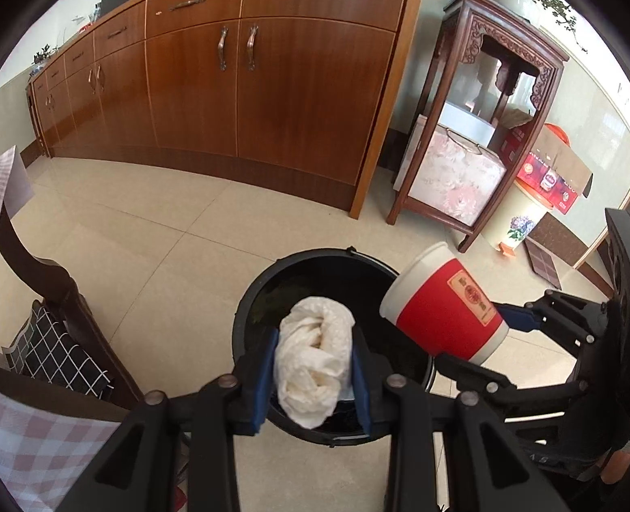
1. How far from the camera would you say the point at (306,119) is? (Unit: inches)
22.8 in
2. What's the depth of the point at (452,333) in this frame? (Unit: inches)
5.1 in
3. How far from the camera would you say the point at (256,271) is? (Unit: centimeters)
58.9 cm
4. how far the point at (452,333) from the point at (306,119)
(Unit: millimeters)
614 mm
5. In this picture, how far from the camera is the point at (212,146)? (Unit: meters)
0.712 m
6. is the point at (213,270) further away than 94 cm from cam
no
